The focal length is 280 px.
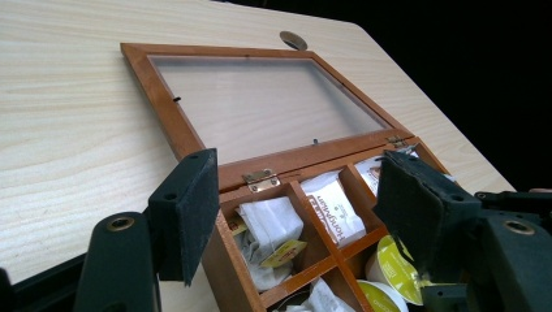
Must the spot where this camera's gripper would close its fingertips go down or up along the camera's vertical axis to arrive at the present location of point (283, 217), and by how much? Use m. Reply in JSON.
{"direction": "down", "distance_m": 0.034}

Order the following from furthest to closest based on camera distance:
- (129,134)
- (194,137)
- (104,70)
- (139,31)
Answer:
1. (139,31)
2. (104,70)
3. (129,134)
4. (194,137)

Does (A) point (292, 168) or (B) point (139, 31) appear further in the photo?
(B) point (139, 31)

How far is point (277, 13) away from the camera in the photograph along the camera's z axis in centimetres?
48.6

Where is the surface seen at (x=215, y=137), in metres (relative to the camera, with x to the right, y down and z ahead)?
(-0.057, -0.018, 0.265)

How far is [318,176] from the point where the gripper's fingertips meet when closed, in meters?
0.112

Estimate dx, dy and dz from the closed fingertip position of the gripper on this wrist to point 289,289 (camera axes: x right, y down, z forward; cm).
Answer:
(-0.2, 6.6, 4.2)

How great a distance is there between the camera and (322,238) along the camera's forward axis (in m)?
0.184

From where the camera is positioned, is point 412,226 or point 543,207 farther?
point 543,207

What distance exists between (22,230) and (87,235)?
1.29 inches

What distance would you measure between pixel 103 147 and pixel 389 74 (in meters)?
0.490

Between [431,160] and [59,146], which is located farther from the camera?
[431,160]

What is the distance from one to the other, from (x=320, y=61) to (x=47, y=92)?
1.022 feet

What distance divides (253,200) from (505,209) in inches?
7.57

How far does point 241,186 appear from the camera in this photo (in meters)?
0.187

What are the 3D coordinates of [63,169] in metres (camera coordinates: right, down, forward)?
(-0.146, 0.009, 0.192)

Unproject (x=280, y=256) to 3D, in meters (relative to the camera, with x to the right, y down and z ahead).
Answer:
(0.003, 0.066, 0.185)

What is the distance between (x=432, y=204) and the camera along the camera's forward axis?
72 mm

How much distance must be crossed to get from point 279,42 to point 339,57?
0.379ft

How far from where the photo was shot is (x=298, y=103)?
1.158 ft

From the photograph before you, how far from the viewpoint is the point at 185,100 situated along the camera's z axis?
10.87 inches

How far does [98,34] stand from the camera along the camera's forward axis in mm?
281

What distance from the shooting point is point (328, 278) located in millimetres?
179

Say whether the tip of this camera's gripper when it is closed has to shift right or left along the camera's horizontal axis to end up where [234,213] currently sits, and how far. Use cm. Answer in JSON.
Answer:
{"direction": "left", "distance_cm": 3.6}

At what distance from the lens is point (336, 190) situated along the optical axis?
23.5cm

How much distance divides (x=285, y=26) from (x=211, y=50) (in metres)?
0.199

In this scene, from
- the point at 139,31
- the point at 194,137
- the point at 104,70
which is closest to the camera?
the point at 194,137
